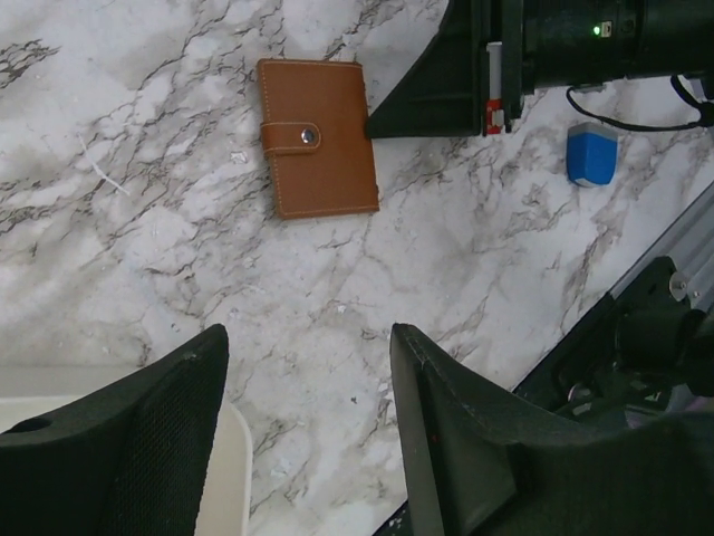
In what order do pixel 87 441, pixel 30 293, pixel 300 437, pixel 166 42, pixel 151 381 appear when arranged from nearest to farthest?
pixel 87 441 → pixel 151 381 → pixel 30 293 → pixel 166 42 → pixel 300 437

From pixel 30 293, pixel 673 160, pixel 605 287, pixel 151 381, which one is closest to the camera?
pixel 151 381

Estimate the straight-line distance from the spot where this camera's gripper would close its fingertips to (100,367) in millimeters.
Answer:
181

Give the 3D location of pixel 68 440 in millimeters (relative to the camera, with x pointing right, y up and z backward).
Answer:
(-37, -22, -59)

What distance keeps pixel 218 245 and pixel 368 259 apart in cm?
10.9

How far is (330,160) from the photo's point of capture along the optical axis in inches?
12.80

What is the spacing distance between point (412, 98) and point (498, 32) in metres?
0.062

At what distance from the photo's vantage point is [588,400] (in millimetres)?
452

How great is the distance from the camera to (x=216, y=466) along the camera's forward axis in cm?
25.4

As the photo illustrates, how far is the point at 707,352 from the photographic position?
38.1 cm

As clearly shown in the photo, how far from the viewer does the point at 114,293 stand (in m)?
0.274

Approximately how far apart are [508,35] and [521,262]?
21.1cm

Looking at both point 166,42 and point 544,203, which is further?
point 544,203

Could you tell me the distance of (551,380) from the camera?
43.6 cm

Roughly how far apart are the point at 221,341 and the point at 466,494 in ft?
0.273

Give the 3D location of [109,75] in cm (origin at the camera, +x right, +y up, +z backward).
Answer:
(-14.5, 11.3, -27.6)

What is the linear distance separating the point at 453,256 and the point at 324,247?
11.3 cm

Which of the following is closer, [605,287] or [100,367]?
[100,367]

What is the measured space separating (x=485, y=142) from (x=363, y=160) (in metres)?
0.129

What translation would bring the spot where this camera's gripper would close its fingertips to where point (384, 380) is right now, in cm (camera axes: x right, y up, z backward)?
(3.5, -6.2, -20.9)

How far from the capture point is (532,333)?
1.411 feet

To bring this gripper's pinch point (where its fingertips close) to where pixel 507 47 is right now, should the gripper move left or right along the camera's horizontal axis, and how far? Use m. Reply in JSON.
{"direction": "right", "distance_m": 0.096}

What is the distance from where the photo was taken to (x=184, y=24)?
29.7cm

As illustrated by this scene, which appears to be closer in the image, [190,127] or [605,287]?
[190,127]

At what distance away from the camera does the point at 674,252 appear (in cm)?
52.7

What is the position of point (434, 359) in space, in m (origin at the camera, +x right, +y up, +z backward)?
(0.017, -0.021, -0.111)

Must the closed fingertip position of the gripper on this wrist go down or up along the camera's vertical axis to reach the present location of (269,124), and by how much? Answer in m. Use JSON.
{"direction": "up", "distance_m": 0.111}
